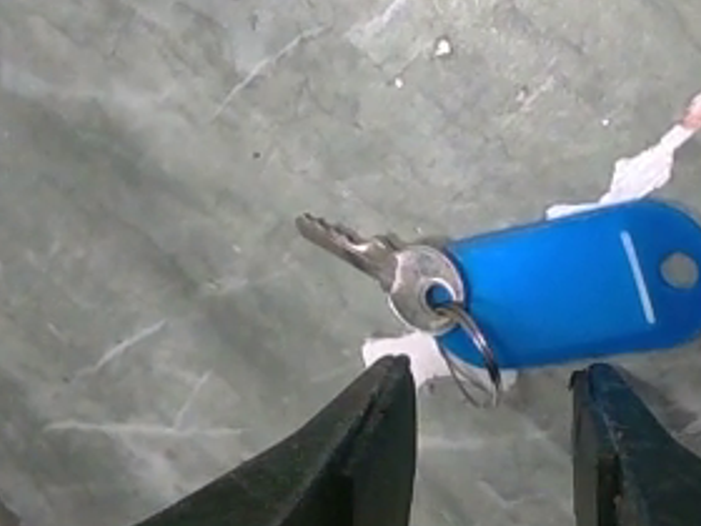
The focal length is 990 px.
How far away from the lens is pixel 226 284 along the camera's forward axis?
181 millimetres

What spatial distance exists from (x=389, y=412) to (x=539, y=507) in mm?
49

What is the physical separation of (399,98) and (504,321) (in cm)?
3.7

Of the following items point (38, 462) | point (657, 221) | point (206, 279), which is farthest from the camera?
point (38, 462)

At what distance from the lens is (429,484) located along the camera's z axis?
17.4 cm

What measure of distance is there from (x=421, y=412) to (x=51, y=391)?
0.089 meters

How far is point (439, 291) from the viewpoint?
0.156 metres

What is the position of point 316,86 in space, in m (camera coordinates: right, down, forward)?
(-0.005, -0.027, 0.156)

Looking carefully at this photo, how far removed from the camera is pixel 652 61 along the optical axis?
12.6cm

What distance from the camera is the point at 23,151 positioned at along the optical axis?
7.67 inches

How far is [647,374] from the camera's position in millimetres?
143

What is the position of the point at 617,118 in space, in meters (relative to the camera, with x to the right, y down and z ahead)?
(0.037, -0.020, 0.132)

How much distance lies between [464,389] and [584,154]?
0.154 ft

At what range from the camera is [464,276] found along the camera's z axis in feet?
0.498

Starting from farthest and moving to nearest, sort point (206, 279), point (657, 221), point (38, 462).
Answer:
1. point (38, 462)
2. point (206, 279)
3. point (657, 221)

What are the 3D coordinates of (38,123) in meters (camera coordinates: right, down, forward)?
(-0.055, -0.025, 0.190)

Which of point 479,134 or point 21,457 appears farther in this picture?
point 21,457

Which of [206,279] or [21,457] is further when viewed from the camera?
[21,457]

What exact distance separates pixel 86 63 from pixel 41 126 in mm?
18

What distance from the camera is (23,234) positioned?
0.668 feet

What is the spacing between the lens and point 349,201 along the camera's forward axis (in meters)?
0.160

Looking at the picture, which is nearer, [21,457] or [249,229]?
[249,229]

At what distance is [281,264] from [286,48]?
3.7cm
